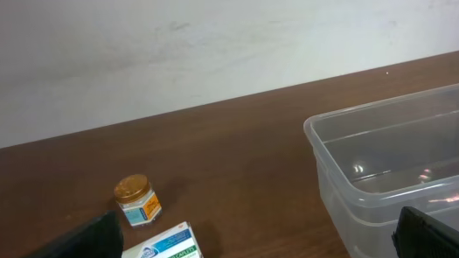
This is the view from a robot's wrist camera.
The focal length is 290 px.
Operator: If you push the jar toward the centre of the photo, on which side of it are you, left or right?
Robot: left
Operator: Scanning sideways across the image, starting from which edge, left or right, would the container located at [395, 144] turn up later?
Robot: left
